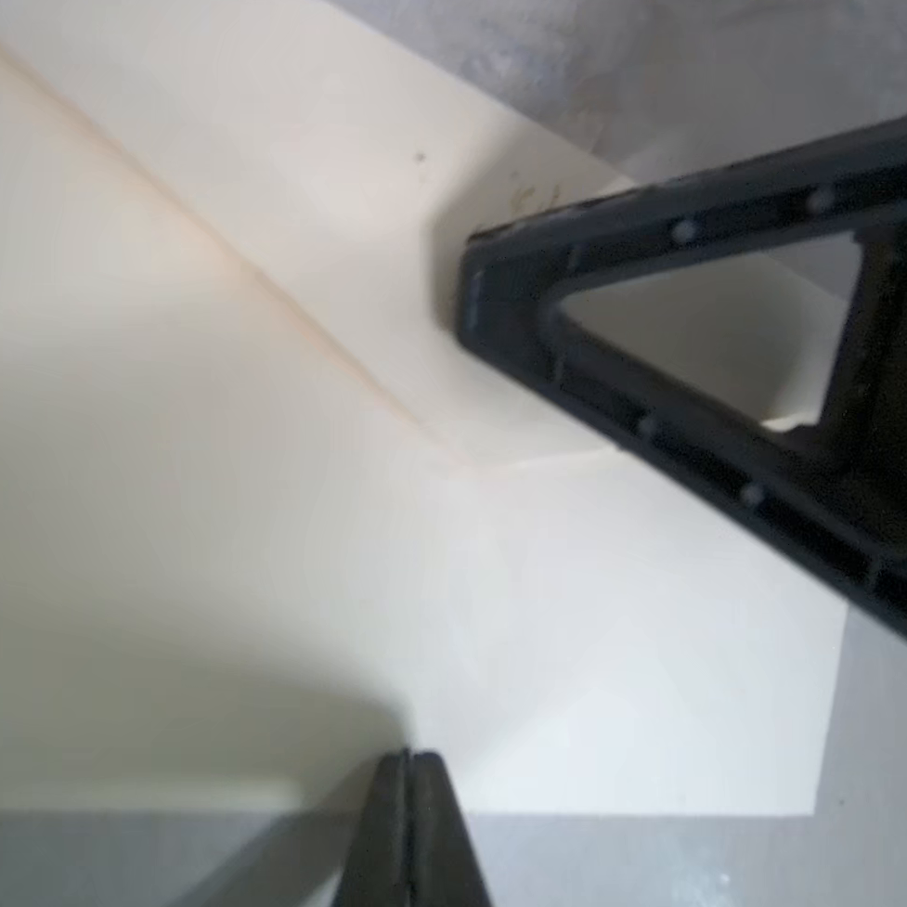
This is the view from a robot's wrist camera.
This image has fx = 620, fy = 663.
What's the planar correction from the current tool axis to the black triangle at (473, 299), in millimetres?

Right: 10 millimetres / up: 54 millimetres.

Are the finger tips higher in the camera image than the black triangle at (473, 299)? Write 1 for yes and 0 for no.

0.

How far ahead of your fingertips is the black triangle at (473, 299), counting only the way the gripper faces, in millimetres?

Approx. 27 millimetres.

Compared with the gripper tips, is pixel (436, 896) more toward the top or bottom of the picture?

Bottom.

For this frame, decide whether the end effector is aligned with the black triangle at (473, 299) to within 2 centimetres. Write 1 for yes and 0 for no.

0

